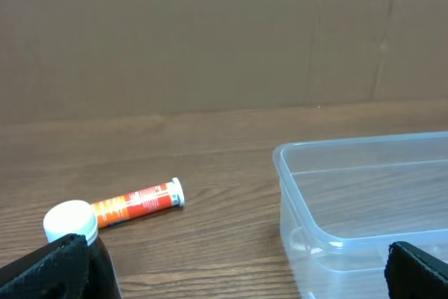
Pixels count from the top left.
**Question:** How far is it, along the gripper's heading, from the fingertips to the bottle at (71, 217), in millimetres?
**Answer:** 86 mm

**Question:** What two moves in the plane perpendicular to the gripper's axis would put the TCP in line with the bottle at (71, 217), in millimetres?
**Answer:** left by 104 mm and down by 58 mm

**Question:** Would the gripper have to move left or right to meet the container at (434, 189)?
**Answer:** right

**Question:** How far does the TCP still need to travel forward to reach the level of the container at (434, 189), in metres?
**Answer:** 0.226 m

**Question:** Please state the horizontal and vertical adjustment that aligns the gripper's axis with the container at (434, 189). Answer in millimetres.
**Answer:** right by 228 mm and down by 133 mm

